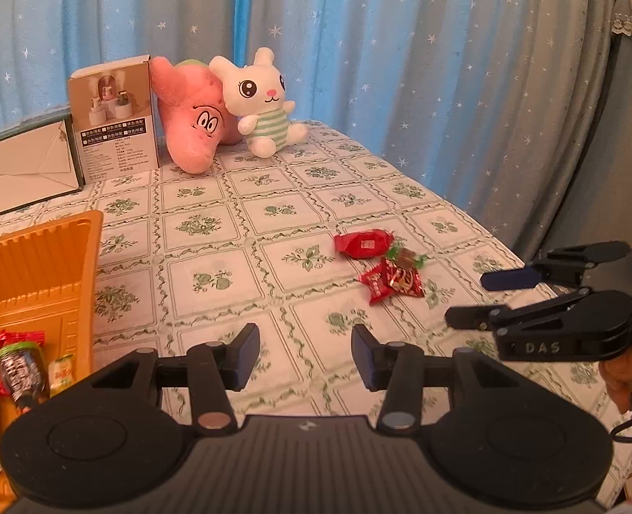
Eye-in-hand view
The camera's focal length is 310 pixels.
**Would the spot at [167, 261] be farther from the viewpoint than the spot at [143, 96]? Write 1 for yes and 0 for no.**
0

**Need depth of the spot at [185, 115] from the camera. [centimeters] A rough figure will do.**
Seen from the camera, the spot at [185, 115] lies at a depth of 43 centimeters.

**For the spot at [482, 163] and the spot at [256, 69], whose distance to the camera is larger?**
Between the spot at [256, 69] and the spot at [482, 163], the one that lies farther from the camera is the spot at [482, 163].

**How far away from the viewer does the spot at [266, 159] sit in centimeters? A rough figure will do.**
From the viewpoint of this photo, the spot at [266, 159] is 50 centimeters away.

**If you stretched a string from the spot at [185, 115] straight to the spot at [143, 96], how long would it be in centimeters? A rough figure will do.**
The spot at [185, 115] and the spot at [143, 96] sit about 8 centimeters from each other.

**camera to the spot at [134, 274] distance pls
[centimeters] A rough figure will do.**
The camera sees the spot at [134, 274] at a depth of 28 centimeters.

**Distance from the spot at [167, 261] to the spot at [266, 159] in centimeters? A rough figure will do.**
Straight-line distance, the spot at [266, 159] to the spot at [167, 261]: 27 centimeters.

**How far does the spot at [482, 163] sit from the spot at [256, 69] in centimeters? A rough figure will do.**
The straight-line distance between the spot at [256, 69] and the spot at [482, 163] is 86 centimeters.

